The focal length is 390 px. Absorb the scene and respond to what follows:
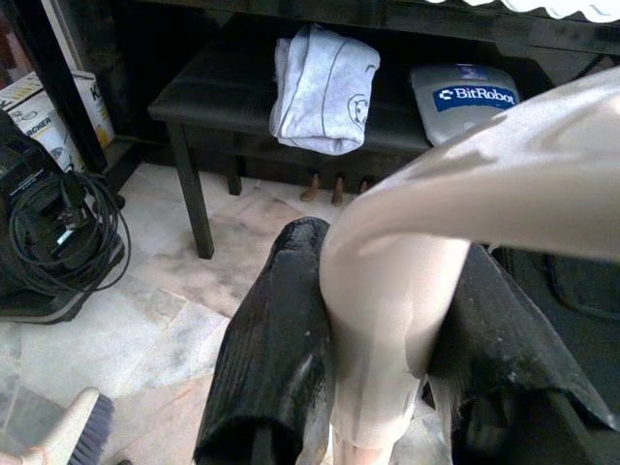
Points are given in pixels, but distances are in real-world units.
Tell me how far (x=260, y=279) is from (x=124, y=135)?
1211 mm

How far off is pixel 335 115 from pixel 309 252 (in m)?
0.55

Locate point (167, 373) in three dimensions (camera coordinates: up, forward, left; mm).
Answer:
(-295, 788, 295)

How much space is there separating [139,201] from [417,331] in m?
1.15

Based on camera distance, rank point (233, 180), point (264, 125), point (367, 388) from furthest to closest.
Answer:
point (233, 180), point (264, 125), point (367, 388)

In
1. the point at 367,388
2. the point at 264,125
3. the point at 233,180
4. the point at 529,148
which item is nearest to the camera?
the point at 529,148

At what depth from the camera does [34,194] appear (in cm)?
68.8

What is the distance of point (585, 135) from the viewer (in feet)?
0.17

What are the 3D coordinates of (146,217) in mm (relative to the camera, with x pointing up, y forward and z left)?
(27, 1052, 448)

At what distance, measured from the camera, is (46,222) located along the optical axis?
2.341ft

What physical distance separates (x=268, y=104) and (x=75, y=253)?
0.49m

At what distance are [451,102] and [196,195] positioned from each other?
0.53 meters

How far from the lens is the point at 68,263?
2.549 ft

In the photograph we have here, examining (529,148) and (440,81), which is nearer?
(529,148)

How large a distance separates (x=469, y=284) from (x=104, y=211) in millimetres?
895

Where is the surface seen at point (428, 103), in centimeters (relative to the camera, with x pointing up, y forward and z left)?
(20.8, 65.6, -19.4)

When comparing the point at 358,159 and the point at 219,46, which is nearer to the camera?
the point at 358,159

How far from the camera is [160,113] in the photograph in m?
0.67

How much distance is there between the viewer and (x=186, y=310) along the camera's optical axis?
87.9 centimetres

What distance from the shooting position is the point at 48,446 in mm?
566

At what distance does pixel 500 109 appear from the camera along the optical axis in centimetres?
63.4

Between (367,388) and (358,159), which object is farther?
(358,159)

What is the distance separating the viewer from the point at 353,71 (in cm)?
63.7
